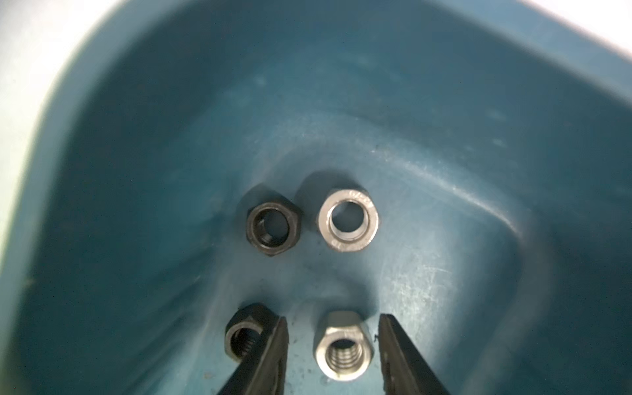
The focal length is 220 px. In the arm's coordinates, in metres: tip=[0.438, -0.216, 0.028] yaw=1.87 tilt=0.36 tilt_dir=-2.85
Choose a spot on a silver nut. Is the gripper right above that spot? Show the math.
Silver nut: pixel (341, 349)
Going straight down, the gripper lands at: (326, 324)
Error right in the picture: about 0.006 m
Error up in the picture: about -0.013 m
Picture right, in the arm's axes = (cos(yaw), sin(yaw)) = (cos(1.87), sin(1.87)) = (-0.295, 0.956)
Picture up, in the arm's axes = (-sin(yaw), cos(yaw)) = (-0.956, -0.295)
Move = error right * picture right + error up * picture up = 0.006 * (-0.295, 0.956) + (-0.013) * (-0.956, -0.295) = (0.011, 0.010) m
Goal = tip + move = (0.438, -0.216) + (0.011, 0.010) = (0.449, -0.206) m
Length of the move = sqrt(0.011^2 + 0.010^2) = 0.015 m
Lined up (within 0.02 m)? 0.015 < 0.02, so yes
